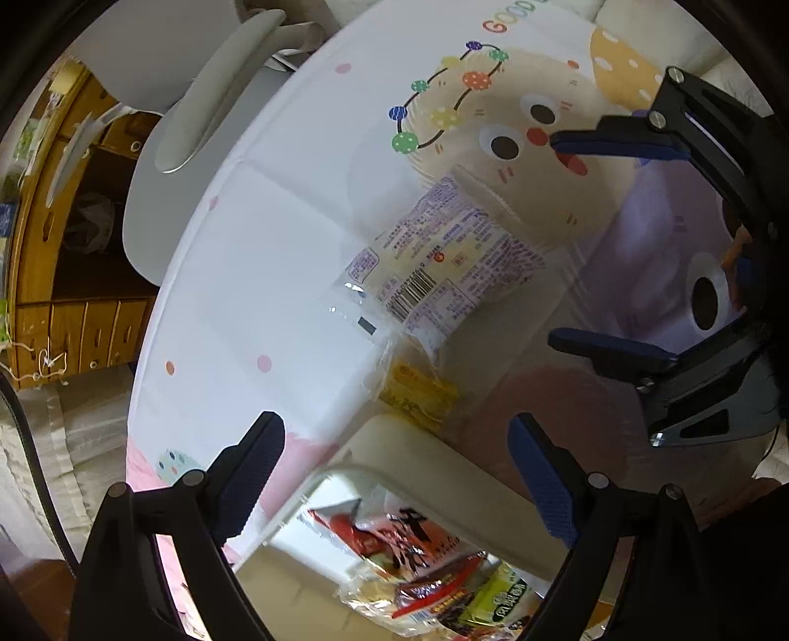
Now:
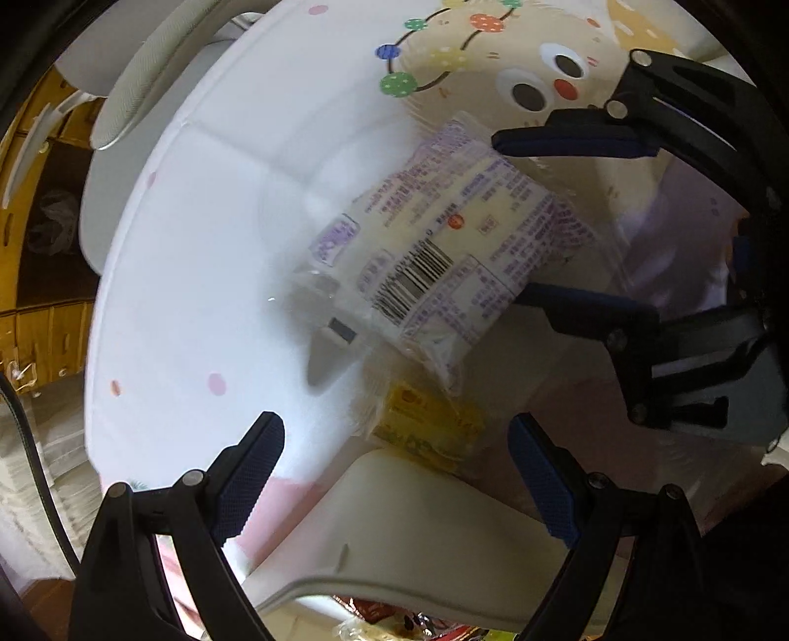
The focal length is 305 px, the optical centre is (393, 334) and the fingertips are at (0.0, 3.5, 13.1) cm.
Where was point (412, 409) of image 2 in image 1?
[407, 380]
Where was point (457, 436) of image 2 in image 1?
[438, 401]
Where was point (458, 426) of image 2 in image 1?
[439, 393]
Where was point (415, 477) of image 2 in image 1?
[409, 438]
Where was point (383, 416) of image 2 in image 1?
[386, 384]
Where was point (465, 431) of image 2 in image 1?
[444, 398]
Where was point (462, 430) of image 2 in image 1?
[442, 397]
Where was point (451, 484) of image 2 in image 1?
[437, 446]
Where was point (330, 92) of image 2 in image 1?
[355, 146]
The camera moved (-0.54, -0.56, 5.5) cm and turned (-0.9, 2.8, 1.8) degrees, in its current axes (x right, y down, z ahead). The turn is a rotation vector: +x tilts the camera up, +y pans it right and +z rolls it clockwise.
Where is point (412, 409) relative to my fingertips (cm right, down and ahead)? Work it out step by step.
Match in image 1: (407, 380)
Lens distortion: small
With the camera's turn undone = (407, 380) rotated by (0.9, -2.8, -1.8) degrees = (393, 375)
Shift in y = 375 - 409 = -34 px
Pixels from centre = 375 - 334 = 41 px
Depth = (focal length * move down - pixels from centre * move ahead) / shift = (305 * (-0.56) - 41 * 5.5) / (-34) = (-170.8 - 225.5) / (-34) = -396.3 / (-34) = 11.7 cm
Right of the camera = (x - centre x) * depth / focal length = (412 - 393) * 11.7 / 305 = 0.7 cm
Down from the camera = (y - centre y) * depth / focal length = (409 - 334) * 11.7 / 305 = 2.9 cm
Offset = (right, down, depth) - fingertips = (0.7, 2.9, 11.7) - (0.0, 3.5, 13.1) = (0.7, -0.6, -1.4) cm
Would the fingertips close on that exact spot? yes
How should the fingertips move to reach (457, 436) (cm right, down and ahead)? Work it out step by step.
Match in image 1: (438, 401)
Lens distortion: small
With the camera's turn undone = (438, 401) rotated by (0.9, -2.8, -1.8) degrees = (425, 394)
Shift in y = 394 - 436 = -42 px
Pixels from centre = 394 - 334 = 60 px
Depth = (focal length * move down - pixels from centre * move ahead) / shift = (305 * (-0.56) - 60 * 5.5) / (-42) = (-170.8 - 330) / (-42) = -500.8 / (-42) = 11.9 cm
Right of the camera: about 2.7 cm
Down from the camera: about 4.2 cm
Offset = (right, down, depth) - fingertips = (2.7, 4.2, 11.9) - (0.0, 3.5, 13.1) = (2.7, 0.7, -1.2) cm
Would the fingertips close on that exact spot? maybe
